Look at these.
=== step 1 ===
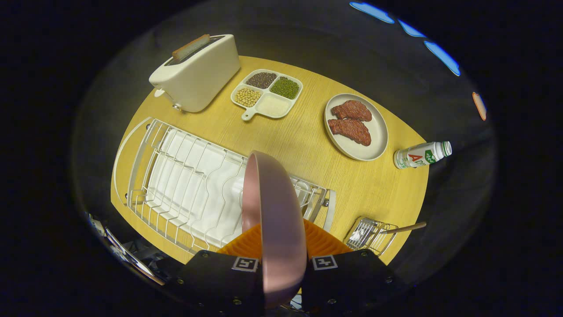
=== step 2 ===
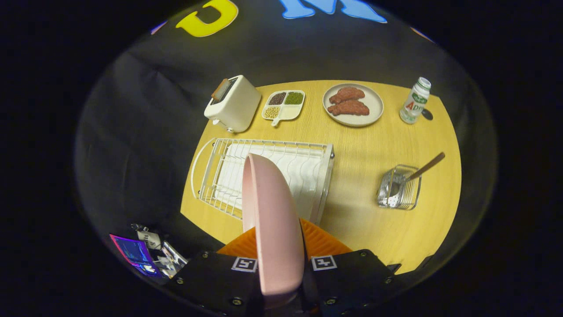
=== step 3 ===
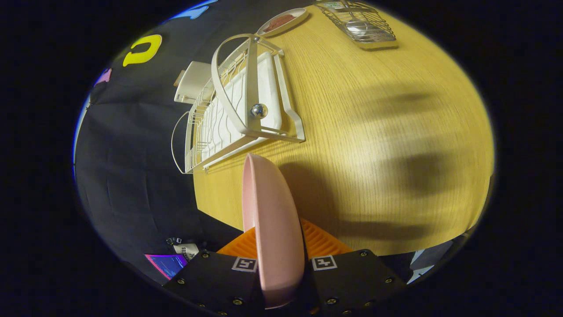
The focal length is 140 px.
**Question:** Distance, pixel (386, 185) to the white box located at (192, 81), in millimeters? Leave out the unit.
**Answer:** 620

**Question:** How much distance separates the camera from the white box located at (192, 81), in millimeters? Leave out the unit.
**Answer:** 356

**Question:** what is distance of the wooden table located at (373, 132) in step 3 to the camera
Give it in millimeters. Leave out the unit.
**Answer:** 123

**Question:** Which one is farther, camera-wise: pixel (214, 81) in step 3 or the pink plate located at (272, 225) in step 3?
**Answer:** pixel (214, 81) in step 3

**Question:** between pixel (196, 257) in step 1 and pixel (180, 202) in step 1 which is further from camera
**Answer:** pixel (180, 202) in step 1

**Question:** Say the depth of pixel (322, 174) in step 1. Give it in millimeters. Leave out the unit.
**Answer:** 311

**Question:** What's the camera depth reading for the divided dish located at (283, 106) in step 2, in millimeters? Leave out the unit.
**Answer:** 491

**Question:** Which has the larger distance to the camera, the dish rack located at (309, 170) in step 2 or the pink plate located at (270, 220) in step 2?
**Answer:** dish rack

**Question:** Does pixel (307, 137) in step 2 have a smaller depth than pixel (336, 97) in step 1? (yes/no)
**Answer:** no

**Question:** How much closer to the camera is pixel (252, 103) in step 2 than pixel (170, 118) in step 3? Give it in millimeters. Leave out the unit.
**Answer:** 237

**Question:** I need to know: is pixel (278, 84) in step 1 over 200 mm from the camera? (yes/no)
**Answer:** yes

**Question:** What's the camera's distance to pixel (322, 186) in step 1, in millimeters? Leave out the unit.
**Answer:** 305

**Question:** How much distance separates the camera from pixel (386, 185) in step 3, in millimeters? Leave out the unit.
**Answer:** 113

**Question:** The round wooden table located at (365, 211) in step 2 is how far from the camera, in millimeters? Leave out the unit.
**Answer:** 304

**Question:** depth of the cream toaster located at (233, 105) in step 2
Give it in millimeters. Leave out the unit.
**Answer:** 430

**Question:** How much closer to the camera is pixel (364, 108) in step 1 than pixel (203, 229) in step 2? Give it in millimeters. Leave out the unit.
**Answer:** 137

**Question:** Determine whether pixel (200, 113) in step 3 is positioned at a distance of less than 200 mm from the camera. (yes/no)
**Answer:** no

